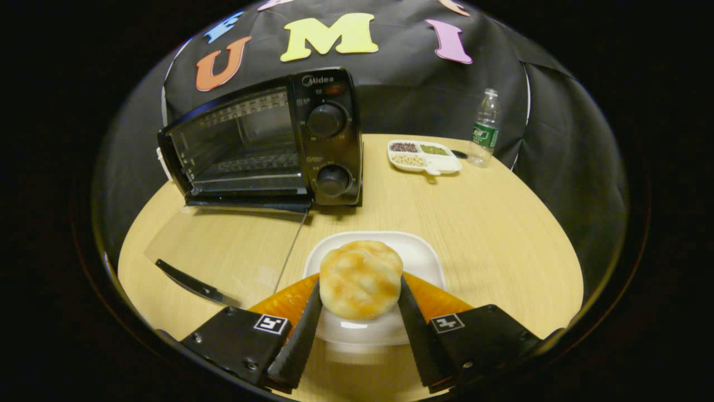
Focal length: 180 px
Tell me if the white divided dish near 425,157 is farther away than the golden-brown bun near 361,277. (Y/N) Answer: Y.
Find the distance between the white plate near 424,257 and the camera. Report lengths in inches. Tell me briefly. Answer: The z-distance from the camera to the white plate near 424,257 is 7.4 in.
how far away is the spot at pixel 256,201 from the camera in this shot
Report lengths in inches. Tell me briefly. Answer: From the viewpoint of this photo, the spot at pixel 256,201 is 9.6 in away.
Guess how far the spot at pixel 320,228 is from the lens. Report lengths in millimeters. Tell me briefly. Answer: The range from the camera to the spot at pixel 320,228 is 236 mm.
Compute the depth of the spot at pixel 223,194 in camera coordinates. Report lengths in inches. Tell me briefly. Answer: The distance between the lens and the spot at pixel 223,194 is 9.6 in.
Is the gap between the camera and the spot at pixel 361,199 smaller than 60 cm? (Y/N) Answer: Y.
